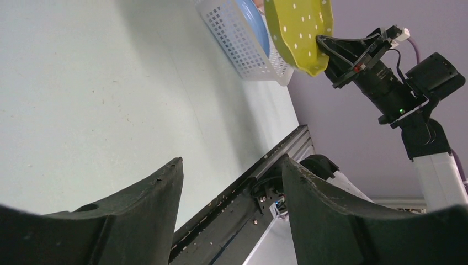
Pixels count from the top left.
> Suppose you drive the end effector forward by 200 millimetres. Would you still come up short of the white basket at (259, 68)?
Yes
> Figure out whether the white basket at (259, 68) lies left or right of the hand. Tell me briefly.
Right, as far as I can tell.
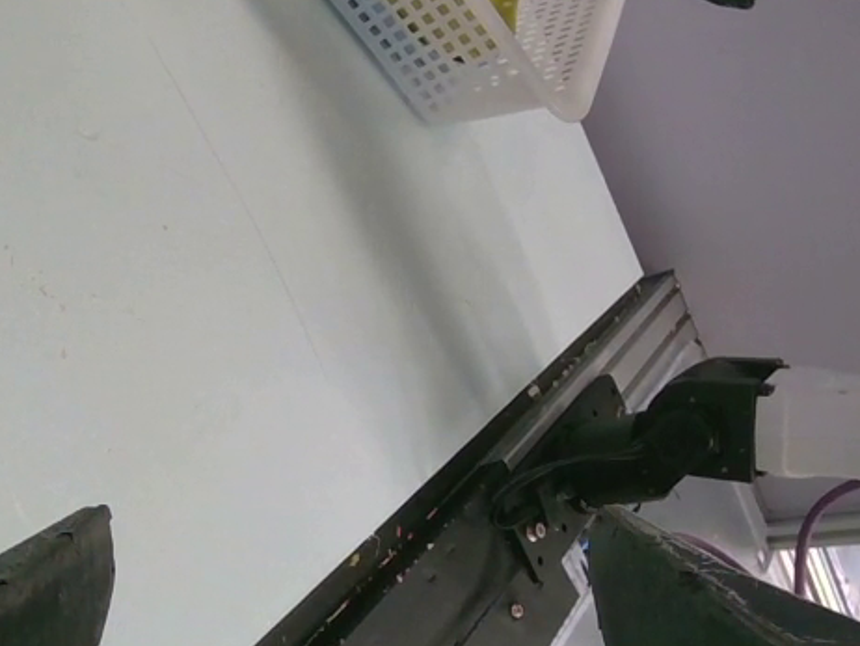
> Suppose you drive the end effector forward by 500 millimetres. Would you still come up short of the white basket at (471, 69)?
No
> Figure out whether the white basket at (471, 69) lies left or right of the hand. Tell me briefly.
Right, as far as I can tell.
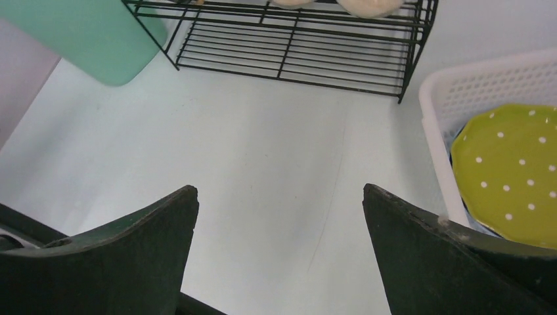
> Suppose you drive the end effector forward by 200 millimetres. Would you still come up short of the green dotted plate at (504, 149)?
No
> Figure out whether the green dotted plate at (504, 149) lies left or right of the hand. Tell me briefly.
Right, as far as I can tell.
